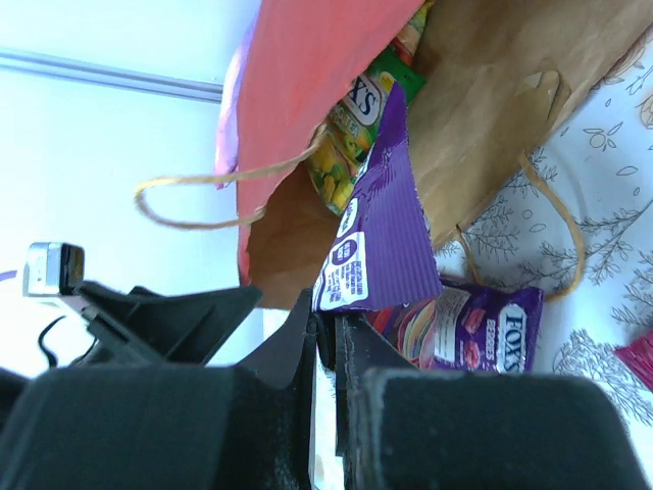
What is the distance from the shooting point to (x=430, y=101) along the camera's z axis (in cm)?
31.9

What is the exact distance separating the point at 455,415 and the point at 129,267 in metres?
0.819

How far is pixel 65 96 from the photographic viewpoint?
0.753m

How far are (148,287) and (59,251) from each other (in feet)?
1.590

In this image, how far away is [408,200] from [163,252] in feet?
2.448

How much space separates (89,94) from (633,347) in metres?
0.916

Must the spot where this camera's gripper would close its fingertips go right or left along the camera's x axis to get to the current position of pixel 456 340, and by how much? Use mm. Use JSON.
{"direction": "right", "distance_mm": 82}

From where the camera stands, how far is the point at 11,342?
65.7cm

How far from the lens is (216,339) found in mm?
286

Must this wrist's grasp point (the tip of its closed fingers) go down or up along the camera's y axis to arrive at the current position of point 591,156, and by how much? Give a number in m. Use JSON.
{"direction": "up", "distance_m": 0.068}

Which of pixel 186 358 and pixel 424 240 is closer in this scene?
pixel 424 240

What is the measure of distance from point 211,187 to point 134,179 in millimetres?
149

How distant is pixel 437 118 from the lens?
0.310 m

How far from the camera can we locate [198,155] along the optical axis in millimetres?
842

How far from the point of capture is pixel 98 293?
0.267 meters

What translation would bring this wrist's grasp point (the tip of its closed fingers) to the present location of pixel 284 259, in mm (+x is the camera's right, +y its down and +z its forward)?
(-39, -10, 199)

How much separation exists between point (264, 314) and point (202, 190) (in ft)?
0.956

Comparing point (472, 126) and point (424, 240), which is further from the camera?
point (472, 126)

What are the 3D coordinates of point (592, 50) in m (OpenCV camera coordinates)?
(0.139, -0.105, 0.209)

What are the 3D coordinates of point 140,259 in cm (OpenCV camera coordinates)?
(-36.3, 1.9, 76.1)

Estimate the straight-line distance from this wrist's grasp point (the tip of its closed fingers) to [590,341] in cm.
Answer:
15.3

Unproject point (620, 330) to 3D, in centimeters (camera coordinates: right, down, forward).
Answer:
(14.4, 4.0, 19.5)

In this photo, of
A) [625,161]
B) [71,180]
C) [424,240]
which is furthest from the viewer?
[71,180]

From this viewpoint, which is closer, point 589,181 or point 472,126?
point 589,181

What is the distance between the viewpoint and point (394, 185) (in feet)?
0.429

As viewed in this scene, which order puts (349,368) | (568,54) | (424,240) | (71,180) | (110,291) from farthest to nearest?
(71,180) → (110,291) → (568,54) → (424,240) → (349,368)

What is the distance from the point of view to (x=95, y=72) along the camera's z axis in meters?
0.764
